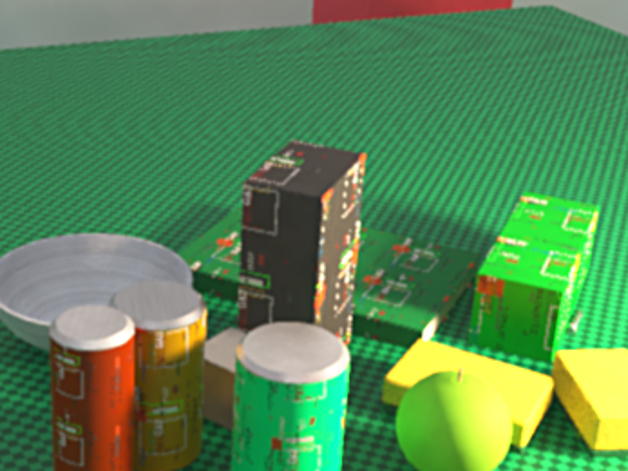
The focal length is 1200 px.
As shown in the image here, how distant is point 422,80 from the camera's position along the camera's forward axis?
1.693 m

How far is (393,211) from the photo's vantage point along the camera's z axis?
50.14 inches

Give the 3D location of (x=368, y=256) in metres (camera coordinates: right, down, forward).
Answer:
(0.050, 0.019, 1.123)

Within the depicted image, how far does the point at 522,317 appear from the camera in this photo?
1002mm

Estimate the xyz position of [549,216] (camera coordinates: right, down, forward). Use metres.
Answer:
(0.216, -0.018, 1.115)

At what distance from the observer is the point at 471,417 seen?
81.4 centimetres

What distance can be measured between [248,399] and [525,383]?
252 mm

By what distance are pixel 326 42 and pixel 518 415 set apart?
1.054 meters

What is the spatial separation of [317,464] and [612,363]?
0.280 m

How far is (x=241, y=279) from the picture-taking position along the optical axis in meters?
0.913

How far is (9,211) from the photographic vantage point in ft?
3.978

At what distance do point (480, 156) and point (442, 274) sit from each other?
1.209ft

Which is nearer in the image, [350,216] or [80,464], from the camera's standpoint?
[80,464]

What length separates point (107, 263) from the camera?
3.473ft

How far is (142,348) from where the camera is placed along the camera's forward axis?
78.8 centimetres

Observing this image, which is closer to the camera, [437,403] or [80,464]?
[80,464]

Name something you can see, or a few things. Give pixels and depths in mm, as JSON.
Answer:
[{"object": "sponge", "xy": [610, 404], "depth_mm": 890}, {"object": "can", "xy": [165, 372], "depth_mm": 797}, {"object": "box", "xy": [301, 240], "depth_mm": 881}]
